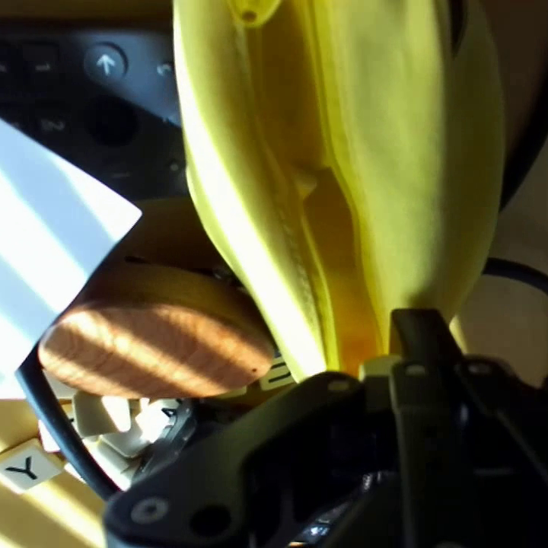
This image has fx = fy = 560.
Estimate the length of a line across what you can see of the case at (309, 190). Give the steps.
Physical size: about 8.9 cm
Opposite edges: (189, 190), (501, 190)
Size in the image = 501 - 189 = 312 px
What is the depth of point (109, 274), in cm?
16.2
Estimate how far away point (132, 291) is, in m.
0.157
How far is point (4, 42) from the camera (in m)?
0.120
